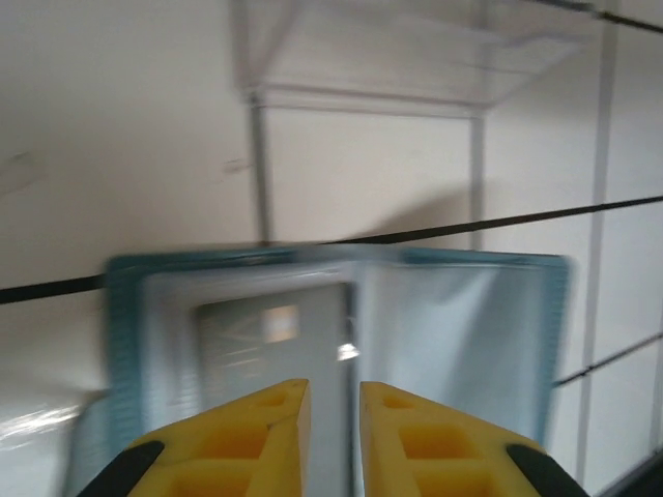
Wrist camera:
1. Report the depth value at the greyish credit card at (x=271, y=342). Report lengths in millimeters.
138mm
2. Give me the range from the camera to the spot at (x=581, y=142). Report lengths in millimeters.
215mm
3. Would the spot at (x=108, y=35) be farther from the viewpoint than the spot at (x=226, y=400)? True or false?
False
4. Find the distance between the spot at (x=630, y=274) and the camera. Report lengths in millimeters.
259mm
5. Depth estimate for the spot at (x=501, y=124), please. Report lengths in millimeters.
184mm
6. Camera-to-spot at (x=528, y=33) range (millimeters)?
184mm
